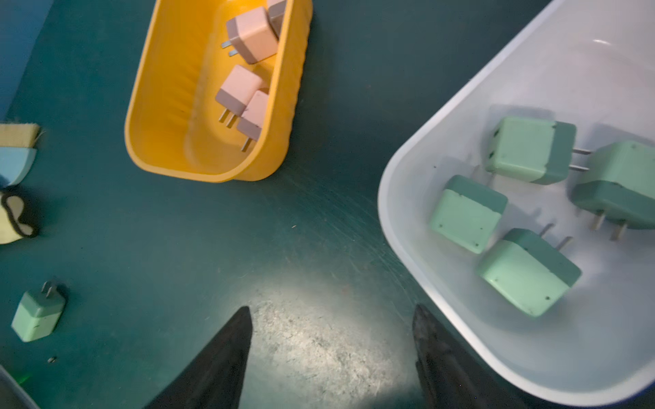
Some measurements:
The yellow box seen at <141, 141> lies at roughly 23.8 cm from the camera.
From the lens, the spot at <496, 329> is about 17.0 cm away.
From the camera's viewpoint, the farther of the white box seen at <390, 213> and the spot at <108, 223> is the spot at <108, 223>.
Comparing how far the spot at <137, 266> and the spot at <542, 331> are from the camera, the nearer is the spot at <542, 331>.
